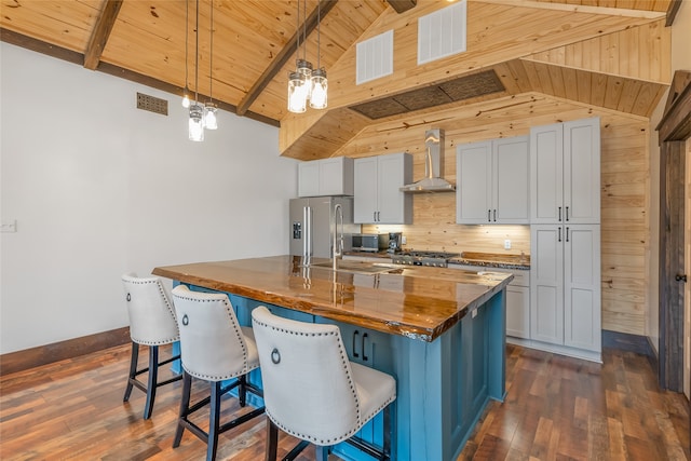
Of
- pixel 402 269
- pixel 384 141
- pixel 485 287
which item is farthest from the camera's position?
pixel 384 141

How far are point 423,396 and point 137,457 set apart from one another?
167 cm

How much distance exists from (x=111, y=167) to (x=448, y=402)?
393cm

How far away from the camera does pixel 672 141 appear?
2.53m

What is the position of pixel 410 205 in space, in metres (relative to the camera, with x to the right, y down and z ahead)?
(0.97, -0.37, 4.90)

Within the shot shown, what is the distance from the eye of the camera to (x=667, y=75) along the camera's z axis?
2.52m

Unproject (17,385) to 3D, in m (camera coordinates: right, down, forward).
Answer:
(-2.71, 1.28, 2.73)

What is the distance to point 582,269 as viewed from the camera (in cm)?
323

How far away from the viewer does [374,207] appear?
4984 millimetres

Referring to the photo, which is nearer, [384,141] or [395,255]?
[395,255]

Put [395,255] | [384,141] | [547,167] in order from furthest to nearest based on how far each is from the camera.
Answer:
[384,141]
[395,255]
[547,167]

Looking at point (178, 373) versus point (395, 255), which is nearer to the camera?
point (178, 373)

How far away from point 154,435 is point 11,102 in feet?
10.5

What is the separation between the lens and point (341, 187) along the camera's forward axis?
509 centimetres

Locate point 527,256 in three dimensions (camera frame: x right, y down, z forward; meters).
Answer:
(2.17, 0.31, 3.95)

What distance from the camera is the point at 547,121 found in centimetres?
386

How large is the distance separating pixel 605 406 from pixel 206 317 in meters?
2.77

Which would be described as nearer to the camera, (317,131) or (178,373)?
(178,373)

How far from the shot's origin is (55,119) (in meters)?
3.23

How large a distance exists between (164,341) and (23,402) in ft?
4.46

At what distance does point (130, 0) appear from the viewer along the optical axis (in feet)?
10.0

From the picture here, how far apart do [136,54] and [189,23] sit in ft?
2.31

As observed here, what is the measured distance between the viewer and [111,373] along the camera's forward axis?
2.96 meters
